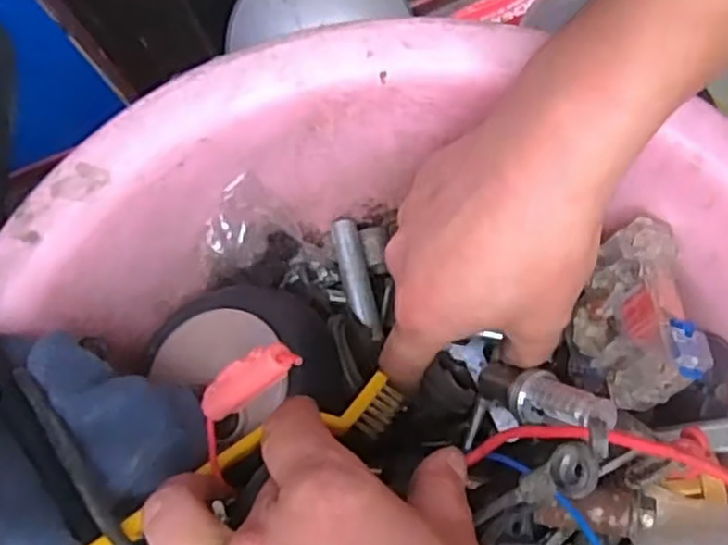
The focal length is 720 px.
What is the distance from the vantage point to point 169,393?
0.284 meters

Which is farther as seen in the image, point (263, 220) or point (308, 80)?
point (263, 220)

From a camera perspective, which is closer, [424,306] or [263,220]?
[424,306]

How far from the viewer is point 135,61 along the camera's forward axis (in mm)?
719

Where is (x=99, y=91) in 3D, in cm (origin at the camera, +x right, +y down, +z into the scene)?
(-21.5, -14.7, 63.9)

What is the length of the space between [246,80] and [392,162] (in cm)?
8.4

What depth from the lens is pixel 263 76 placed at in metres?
0.306

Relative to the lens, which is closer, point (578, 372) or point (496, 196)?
point (496, 196)

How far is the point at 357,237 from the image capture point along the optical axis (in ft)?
1.221

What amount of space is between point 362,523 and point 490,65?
19.8 cm

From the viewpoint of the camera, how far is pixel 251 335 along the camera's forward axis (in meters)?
0.328

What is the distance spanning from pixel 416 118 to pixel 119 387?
0.167 m

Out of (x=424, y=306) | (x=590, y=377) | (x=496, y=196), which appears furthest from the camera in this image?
(x=590, y=377)

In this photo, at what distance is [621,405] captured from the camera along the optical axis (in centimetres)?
30.8

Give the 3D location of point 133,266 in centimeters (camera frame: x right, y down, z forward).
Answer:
(-10.0, -0.1, 33.4)

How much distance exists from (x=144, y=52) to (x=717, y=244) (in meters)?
0.577

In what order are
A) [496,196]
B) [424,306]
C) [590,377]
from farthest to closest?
1. [590,377]
2. [424,306]
3. [496,196]

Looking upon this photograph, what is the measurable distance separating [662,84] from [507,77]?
8.9cm

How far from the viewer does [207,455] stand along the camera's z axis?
0.891 feet

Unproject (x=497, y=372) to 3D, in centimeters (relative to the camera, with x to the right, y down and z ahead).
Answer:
(6.4, 4.8, 33.4)

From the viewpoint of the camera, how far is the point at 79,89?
631mm

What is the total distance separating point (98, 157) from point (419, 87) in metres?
0.132

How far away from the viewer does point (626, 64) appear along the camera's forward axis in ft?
0.731
